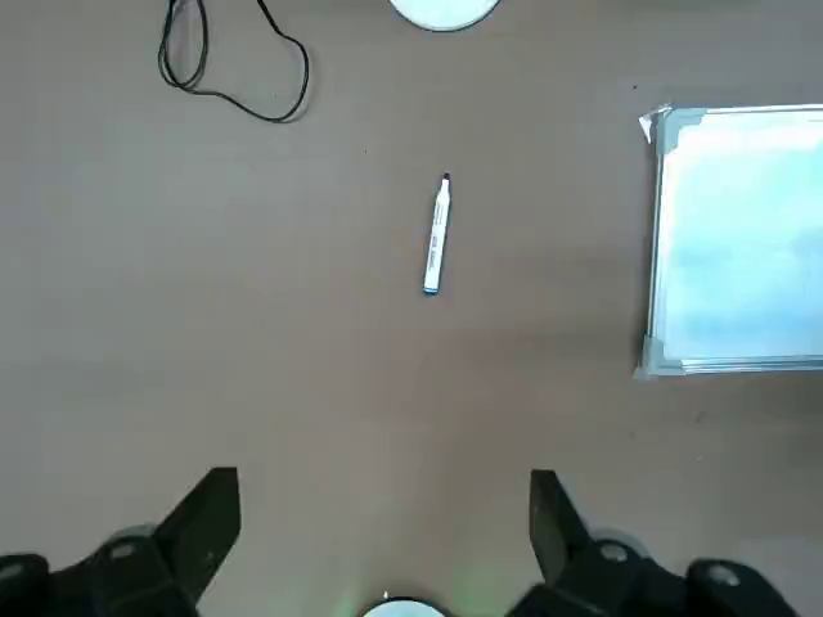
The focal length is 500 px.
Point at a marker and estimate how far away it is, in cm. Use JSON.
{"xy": [439, 238], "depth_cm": 56.7}
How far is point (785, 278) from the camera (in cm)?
56.8
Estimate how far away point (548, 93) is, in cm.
54.0
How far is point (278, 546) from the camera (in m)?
0.659
